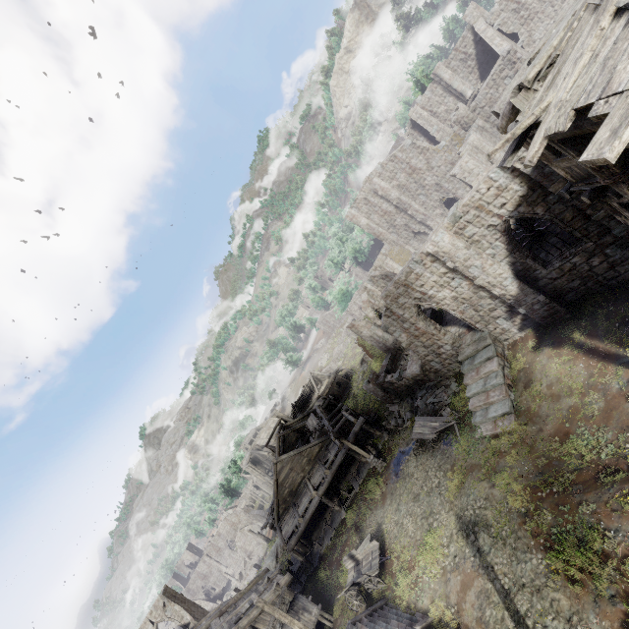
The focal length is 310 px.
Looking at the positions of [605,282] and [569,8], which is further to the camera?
[605,282]

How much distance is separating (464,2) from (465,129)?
2308 inches

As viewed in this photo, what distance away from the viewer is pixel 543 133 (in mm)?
5086

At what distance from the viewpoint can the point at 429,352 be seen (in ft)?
69.3

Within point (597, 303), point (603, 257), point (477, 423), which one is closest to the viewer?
point (603, 257)

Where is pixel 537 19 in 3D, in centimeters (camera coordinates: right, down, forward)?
(1846, -2449, 2608)

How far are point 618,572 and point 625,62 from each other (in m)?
12.0

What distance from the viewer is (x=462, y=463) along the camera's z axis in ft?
53.7

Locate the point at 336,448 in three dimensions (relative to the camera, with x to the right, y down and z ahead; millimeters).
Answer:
(1852, 11237, 26344)

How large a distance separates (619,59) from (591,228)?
37.7 ft

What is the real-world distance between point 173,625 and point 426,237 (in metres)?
72.7

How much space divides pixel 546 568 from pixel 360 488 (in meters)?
16.4

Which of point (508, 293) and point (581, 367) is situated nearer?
point (581, 367)

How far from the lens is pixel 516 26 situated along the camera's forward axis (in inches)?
1053

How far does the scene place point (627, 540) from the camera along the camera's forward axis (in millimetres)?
8820

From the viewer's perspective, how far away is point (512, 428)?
48.9 ft

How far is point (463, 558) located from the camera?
1319 cm

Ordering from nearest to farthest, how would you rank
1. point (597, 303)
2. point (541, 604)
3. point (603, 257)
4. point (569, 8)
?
point (569, 8), point (541, 604), point (603, 257), point (597, 303)

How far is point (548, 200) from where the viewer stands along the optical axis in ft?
41.4

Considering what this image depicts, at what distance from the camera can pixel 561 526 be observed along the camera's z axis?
34.7ft

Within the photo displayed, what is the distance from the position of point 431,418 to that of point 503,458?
19.8ft

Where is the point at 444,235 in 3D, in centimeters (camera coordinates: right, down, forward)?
(620, -377, 1498)

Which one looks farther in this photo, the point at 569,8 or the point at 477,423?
the point at 477,423
